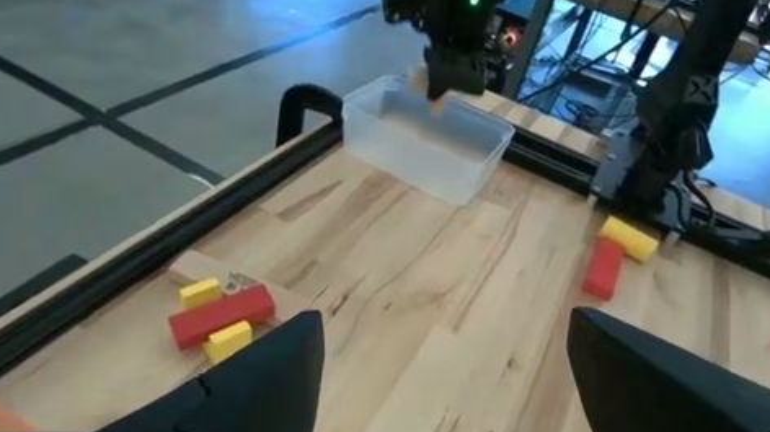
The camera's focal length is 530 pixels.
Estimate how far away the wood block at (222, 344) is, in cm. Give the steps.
Actual size ≈ 3.7 cm
Edges: (205, 353), (252, 330)
Apparent size = sqrt((252 - 205)^2 + (353 - 330)^2) = 52 px
Distance from the camera = focal length * actual size / apparent size = 530 * 3.7 / 52 = 37.7 cm
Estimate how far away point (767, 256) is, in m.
0.639
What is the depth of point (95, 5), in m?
2.847
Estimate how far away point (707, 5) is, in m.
0.543
